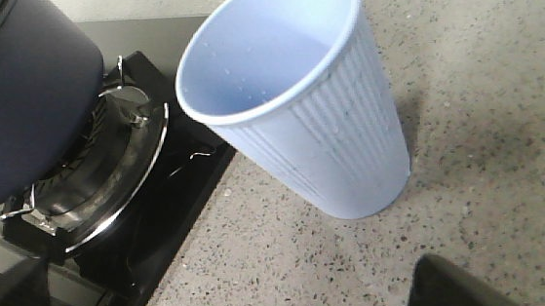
Under 18 cm from my fingertips to the cup? Return a boolean. True
To aim at the pot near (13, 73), where should the TCP go, across and up or down? Reply in plain English. You point straight at the pot after moving 12.9 cm to the left and 2.0 cm up.
How much approach distance remains between the fingertips and the pot? Reply in plain English. The along-axis distance from the fingertips to the pot works out to 18.5 cm.
